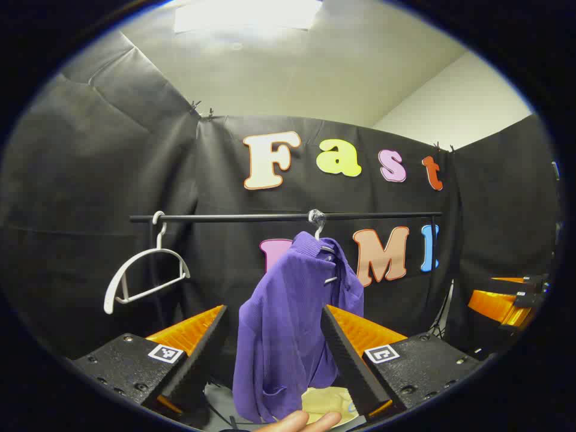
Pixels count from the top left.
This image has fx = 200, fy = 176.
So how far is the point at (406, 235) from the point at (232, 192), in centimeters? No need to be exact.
about 83 centimeters
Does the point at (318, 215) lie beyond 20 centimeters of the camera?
yes
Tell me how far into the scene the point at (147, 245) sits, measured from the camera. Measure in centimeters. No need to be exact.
about 42 centimeters
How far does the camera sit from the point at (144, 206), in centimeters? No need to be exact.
about 43 centimeters
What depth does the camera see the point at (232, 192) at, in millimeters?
about 773 millimeters
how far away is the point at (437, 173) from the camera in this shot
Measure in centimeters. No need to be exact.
about 97 centimeters
